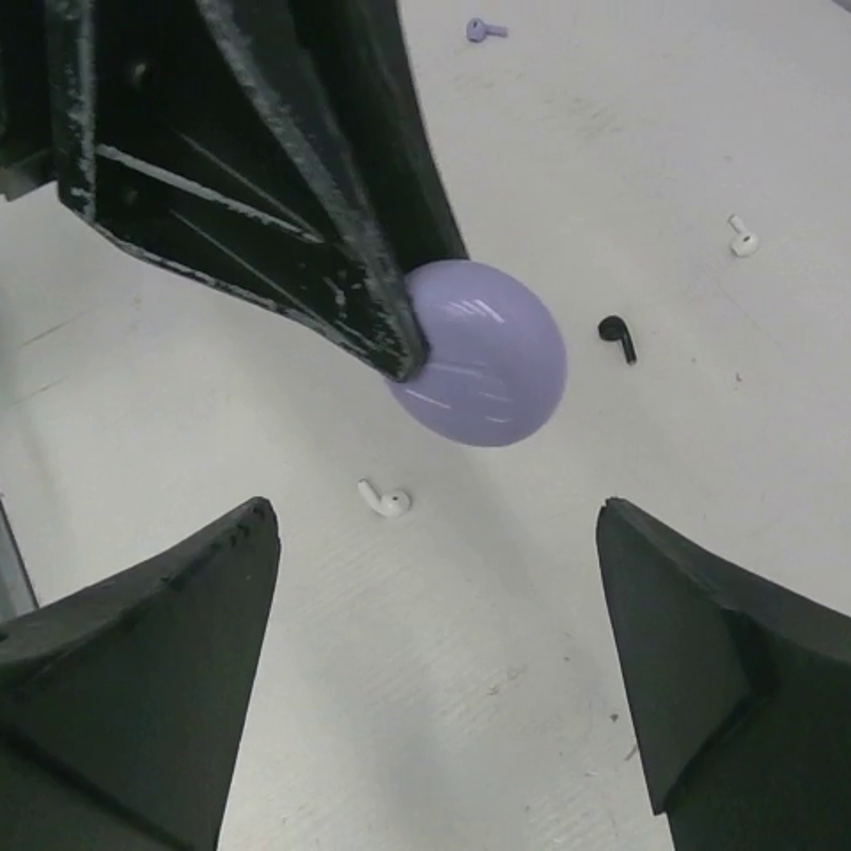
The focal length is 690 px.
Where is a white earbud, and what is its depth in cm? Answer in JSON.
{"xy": [394, 504], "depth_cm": 38.7}
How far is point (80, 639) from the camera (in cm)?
7.5
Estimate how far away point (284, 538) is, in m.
0.388
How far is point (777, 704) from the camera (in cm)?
7.2
